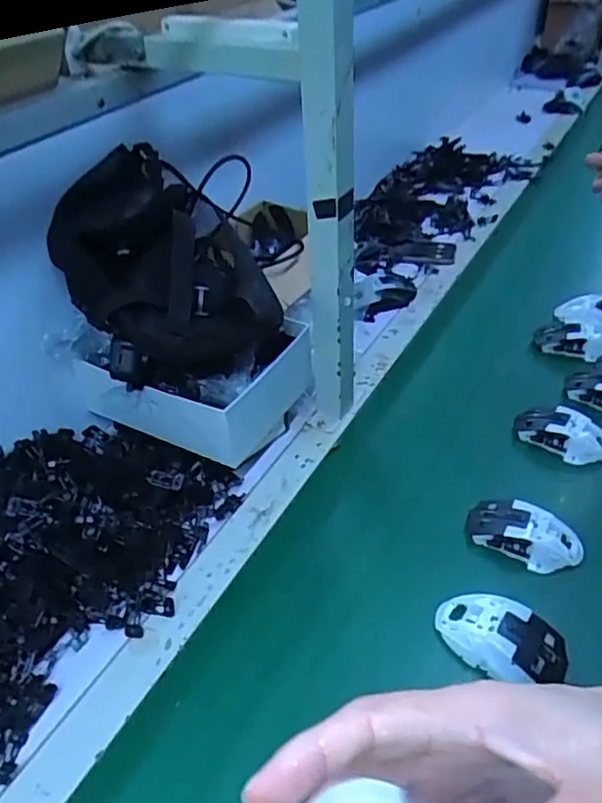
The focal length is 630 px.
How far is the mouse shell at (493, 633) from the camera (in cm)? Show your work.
Edge pixels: (434, 622), (567, 655)
Physical size ≈ 12.4 cm
Size in the image = sqrt((567 - 434)^2 + (655 - 622)^2) = 137 px
Distance = focal length * physical size / size in the image = 630 * 12.4 / 137 = 57.0 cm
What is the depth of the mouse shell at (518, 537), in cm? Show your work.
Edge pixels: (470, 509), (581, 562)
Physical size ≈ 12.8 cm
Size in the image = sqrt((581 - 470)^2 + (562 - 509)^2) = 123 px
Distance = focal length * physical size / size in the image = 630 * 12.8 / 123 = 65.6 cm
